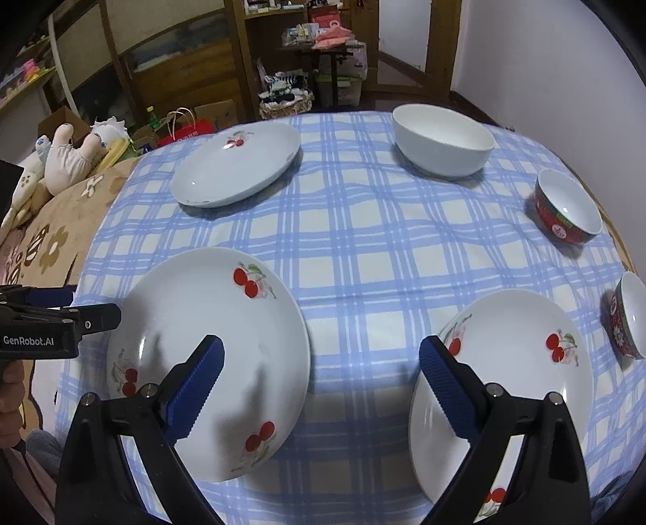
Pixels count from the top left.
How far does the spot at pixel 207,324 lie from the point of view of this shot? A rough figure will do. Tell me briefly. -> I'd say 191 mm.
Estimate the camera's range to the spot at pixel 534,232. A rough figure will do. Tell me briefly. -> Roughly 209 mm from the viewpoint.
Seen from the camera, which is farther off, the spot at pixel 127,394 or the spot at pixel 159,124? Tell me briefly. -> The spot at pixel 159,124, I'd say.
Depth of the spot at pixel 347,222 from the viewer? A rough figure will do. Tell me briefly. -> Around 235 mm.
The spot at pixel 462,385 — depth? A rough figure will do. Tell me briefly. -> 70 mm from the camera.
